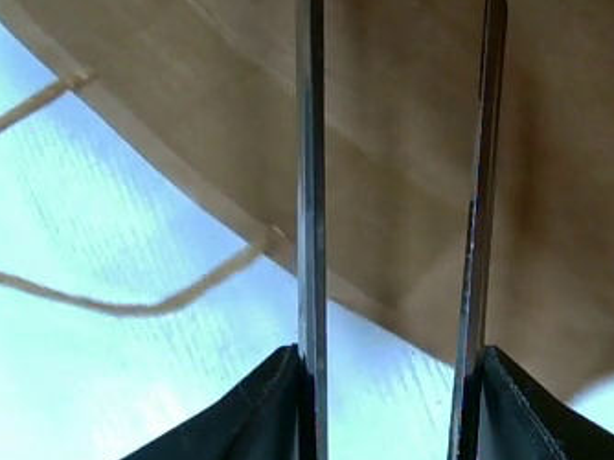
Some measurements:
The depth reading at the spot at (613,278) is 271 mm.
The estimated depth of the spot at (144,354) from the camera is 285 mm.
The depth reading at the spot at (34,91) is 299 mm.
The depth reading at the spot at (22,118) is 297 mm.
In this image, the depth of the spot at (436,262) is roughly 284 mm.
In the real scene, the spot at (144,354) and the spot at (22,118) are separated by 103 mm, point to point.
